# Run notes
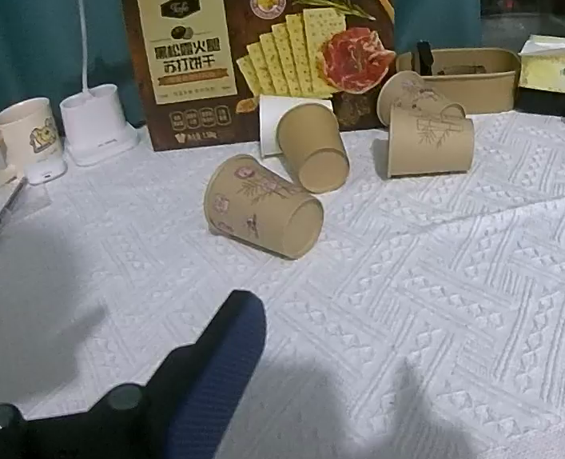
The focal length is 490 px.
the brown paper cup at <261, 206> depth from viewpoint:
39 cm.
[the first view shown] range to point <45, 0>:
63 cm.
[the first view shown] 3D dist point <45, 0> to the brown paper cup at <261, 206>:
54 cm.
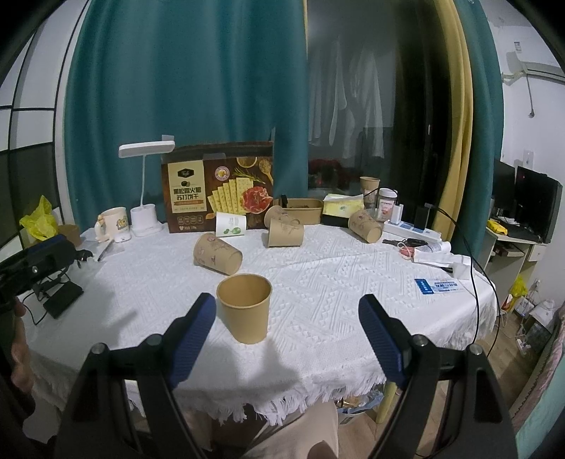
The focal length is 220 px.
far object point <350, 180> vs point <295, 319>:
Point <350, 180>.
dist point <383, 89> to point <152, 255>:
158 cm.
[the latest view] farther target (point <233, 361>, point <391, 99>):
Point <391, 99>.
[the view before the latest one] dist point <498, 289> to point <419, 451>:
14 cm.
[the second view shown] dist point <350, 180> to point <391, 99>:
64 cm.
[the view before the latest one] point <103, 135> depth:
66 cm.
